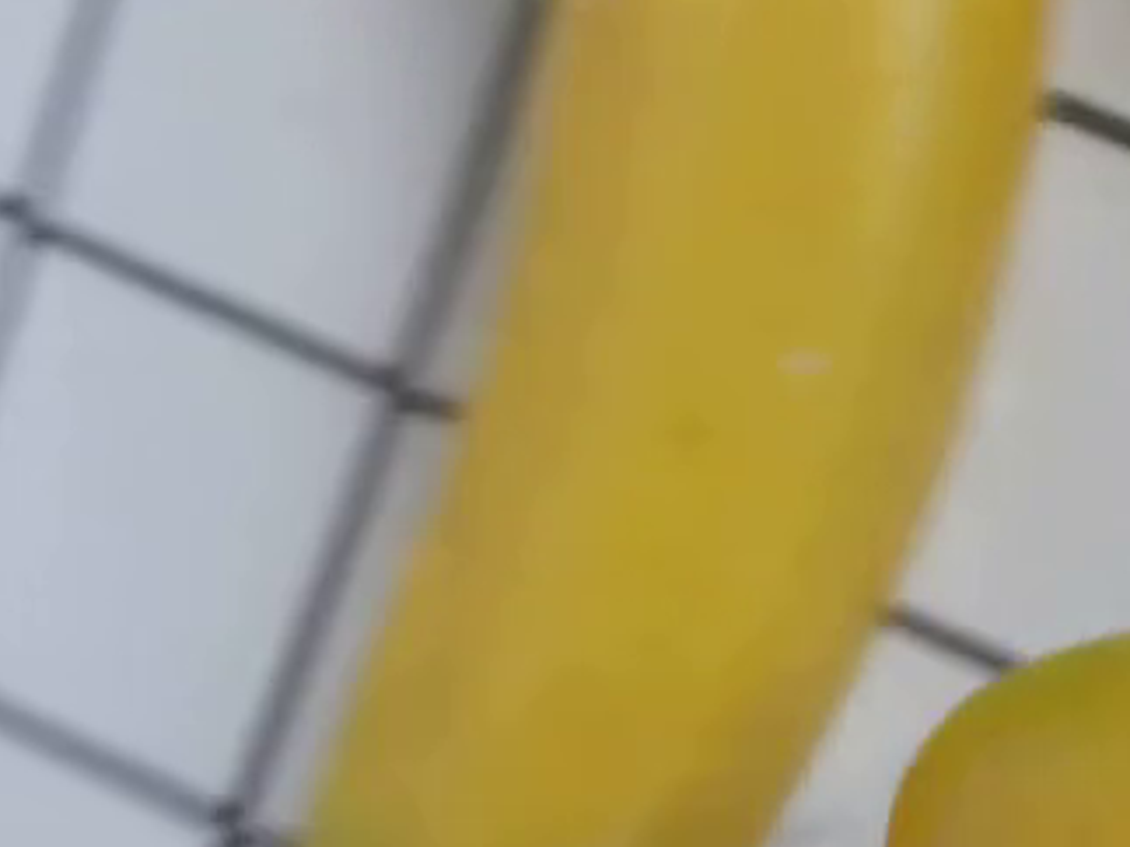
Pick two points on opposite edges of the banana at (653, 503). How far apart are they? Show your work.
Real span ~ 3.7 cm
Opposite edges: (462, 452), (895, 568)
Apparent span = sqrt((895 - 462)**2 + (568 - 452)**2) = 448 px
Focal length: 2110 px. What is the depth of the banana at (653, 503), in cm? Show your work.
Distance from the camera = focal length * real span / apparent span = 2110 * 3.7 / 448 = 17.4 cm
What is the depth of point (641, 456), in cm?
16.7
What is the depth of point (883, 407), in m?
0.17
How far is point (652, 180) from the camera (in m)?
0.17
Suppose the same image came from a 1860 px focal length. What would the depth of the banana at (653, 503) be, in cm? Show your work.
Distance from the camera = focal length * real span / apparent span = 1860 * 3.7 / 448 = 15.4 cm
